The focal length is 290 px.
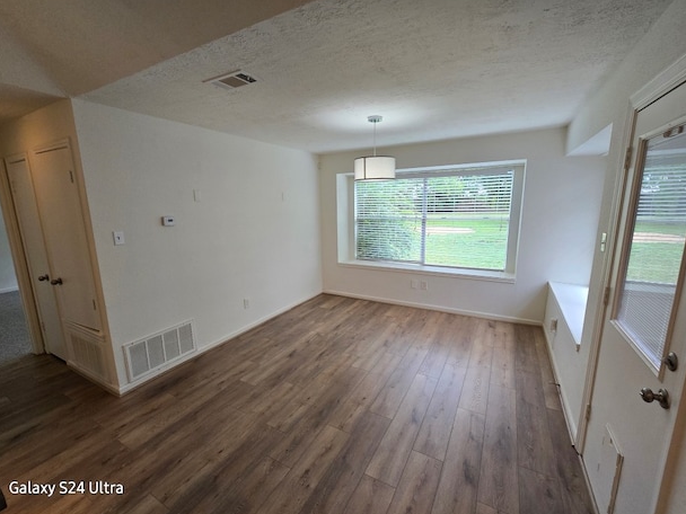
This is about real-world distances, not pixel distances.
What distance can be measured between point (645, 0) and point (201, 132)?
3267 mm

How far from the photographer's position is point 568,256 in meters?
3.55

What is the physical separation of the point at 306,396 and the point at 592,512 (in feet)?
6.18

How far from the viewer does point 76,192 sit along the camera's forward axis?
2307 millimetres

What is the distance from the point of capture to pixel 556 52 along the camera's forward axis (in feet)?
5.49

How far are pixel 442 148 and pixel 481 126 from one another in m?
0.76

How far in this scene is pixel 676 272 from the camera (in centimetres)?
108

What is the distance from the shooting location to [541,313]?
3812 millimetres

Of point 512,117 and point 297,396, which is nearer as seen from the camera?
point 297,396

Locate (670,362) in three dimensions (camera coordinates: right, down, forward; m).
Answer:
(1.11, 0.36, 1.02)

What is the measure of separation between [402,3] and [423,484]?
2.43 m

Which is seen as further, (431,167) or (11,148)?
(431,167)

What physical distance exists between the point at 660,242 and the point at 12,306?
757cm

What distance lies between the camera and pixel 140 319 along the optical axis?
2.65 meters

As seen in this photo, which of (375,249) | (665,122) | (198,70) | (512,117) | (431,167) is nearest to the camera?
(665,122)

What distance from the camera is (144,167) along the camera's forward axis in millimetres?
2602

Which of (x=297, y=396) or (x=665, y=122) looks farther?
(x=297, y=396)

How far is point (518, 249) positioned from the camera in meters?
3.79

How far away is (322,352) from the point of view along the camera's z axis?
10.6 ft

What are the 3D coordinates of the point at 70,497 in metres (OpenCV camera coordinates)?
(-1.55, 1.37, 1.62)

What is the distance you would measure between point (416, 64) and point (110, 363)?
10.8 feet

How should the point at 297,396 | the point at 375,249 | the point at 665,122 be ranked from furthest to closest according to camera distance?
the point at 375,249 > the point at 297,396 > the point at 665,122

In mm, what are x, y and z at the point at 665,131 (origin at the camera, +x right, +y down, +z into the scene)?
(1310, -512, 1240)
